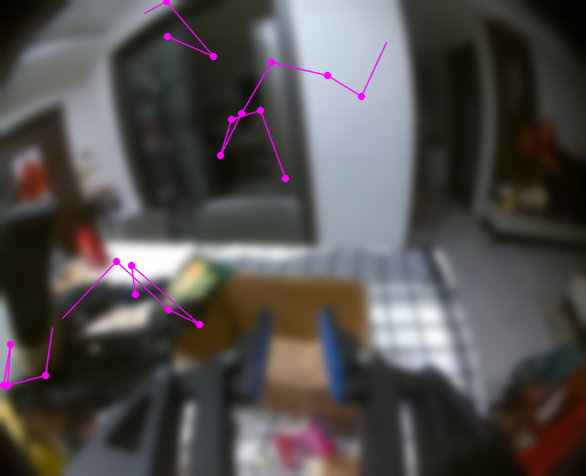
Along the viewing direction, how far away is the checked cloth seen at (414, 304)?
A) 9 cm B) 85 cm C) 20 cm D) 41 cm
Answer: D)
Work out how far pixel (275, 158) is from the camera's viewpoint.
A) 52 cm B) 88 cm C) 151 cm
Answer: C)
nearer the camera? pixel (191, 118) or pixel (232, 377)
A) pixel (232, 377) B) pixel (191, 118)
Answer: A)
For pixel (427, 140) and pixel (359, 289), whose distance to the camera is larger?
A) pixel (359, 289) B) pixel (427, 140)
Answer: B)
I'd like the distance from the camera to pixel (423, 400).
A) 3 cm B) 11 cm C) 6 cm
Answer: C)
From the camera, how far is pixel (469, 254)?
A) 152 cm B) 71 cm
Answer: A)
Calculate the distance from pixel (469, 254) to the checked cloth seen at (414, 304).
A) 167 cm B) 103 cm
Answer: A)
